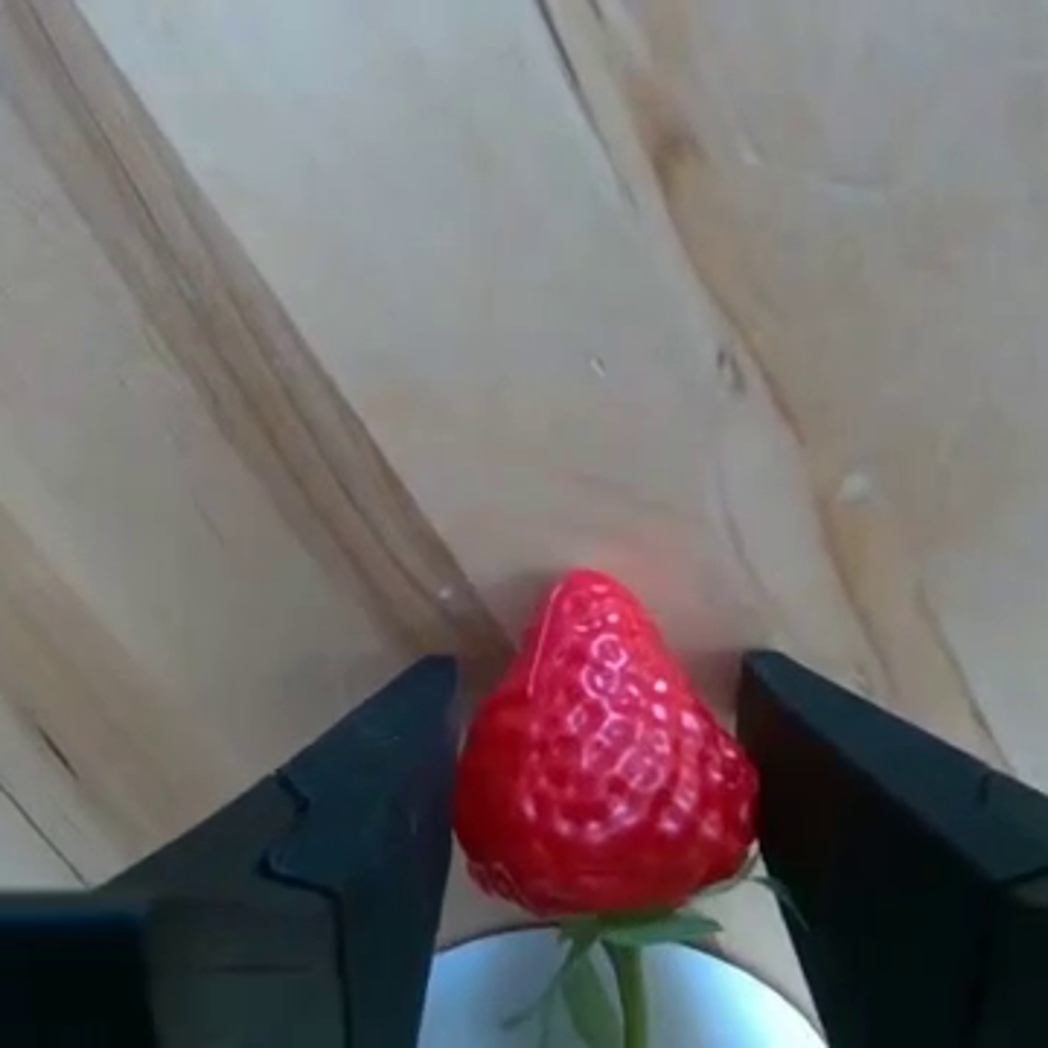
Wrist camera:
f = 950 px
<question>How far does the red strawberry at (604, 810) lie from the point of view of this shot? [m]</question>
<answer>It's roughly 0.081 m from the lens.</answer>
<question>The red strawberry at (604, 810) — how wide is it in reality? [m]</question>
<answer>It's about 0.026 m across.</answer>
